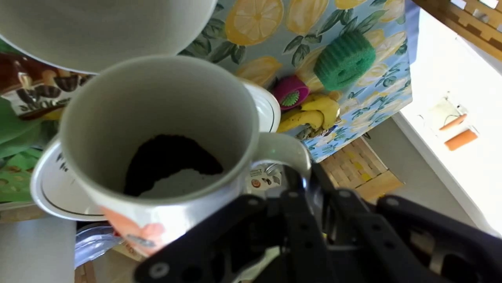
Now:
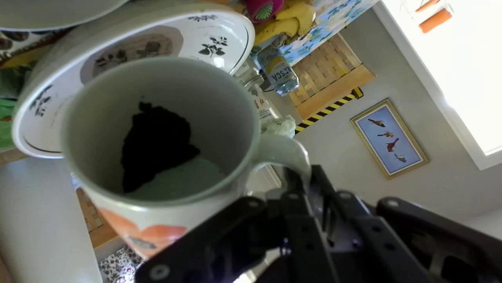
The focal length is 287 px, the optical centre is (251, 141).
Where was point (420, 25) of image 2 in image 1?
[446, 143]
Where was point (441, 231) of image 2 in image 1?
on the gripper
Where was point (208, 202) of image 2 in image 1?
moved
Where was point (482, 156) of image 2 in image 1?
out of view
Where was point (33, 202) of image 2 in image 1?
[27, 269]
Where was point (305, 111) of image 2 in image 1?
hidden
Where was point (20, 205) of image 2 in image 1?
[13, 271]
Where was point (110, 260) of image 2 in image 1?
out of view
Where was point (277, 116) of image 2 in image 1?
hidden
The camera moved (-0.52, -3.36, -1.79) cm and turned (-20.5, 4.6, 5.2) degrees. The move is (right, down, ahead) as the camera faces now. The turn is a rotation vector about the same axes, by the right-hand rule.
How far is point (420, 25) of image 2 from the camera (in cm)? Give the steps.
Same point in image 1: (446, 143)
Lens distortion: small
With the camera's turn undone = (446, 143) rotated by (20.5, -4.6, -5.2) degrees = (421, 21)
Disparity in y = 21 - 25 = -4 px, too small to triangulate
Estimated depth ≈ 233.2 cm
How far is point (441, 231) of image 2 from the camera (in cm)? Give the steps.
Same point in image 1: it moves with the camera, so can't triangulate
Estimated depth ≈ 9.1 cm
